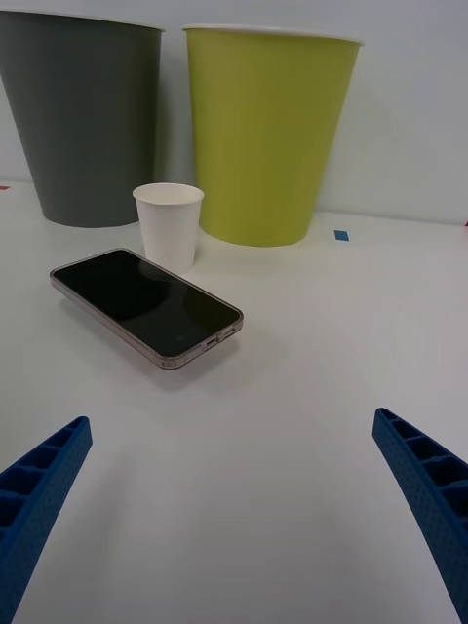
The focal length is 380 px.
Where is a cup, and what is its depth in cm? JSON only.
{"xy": [169, 224], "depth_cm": 37.4}
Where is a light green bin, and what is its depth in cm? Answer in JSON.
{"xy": [263, 137], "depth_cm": 41.6}
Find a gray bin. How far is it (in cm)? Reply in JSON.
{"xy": [89, 128], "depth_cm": 43.9}
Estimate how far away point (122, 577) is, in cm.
17.2
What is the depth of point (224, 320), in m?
0.285
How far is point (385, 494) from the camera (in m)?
0.217
